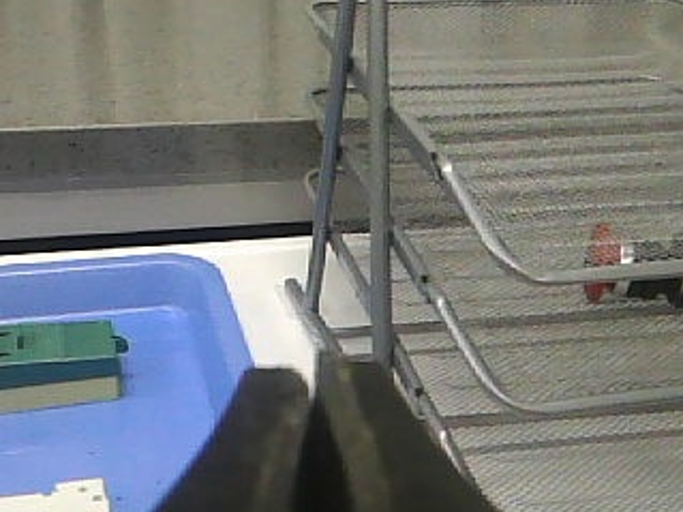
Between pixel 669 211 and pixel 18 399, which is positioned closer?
pixel 669 211

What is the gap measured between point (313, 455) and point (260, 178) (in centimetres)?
64.8

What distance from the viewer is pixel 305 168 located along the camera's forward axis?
753mm

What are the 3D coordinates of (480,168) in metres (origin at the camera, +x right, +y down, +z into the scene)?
(0.070, -0.044, 0.528)

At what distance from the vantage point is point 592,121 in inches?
23.85

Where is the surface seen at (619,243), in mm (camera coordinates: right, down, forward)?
(117, -6, 450)

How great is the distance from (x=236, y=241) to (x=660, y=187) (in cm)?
33.4

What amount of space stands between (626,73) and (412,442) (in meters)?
0.640

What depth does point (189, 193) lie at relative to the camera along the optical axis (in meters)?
0.743

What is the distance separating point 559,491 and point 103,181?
0.372 metres

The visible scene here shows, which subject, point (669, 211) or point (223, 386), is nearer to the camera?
point (669, 211)

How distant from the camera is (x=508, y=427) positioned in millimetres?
570

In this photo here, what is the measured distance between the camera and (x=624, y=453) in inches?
21.87

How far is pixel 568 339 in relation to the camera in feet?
2.045

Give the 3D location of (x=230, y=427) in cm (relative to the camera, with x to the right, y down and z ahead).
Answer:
(-1.0, 1.6, 9.7)

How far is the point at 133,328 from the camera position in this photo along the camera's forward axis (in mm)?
643

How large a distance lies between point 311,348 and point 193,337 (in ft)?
0.234

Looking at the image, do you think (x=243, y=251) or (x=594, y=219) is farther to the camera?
(x=243, y=251)

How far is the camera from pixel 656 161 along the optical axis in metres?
0.552

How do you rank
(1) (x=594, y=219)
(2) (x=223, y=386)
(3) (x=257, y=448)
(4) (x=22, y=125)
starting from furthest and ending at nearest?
(4) (x=22, y=125)
(2) (x=223, y=386)
(1) (x=594, y=219)
(3) (x=257, y=448)

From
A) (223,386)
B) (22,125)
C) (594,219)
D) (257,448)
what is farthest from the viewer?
(22,125)

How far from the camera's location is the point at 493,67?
683 mm

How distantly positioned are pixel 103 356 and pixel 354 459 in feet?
1.617
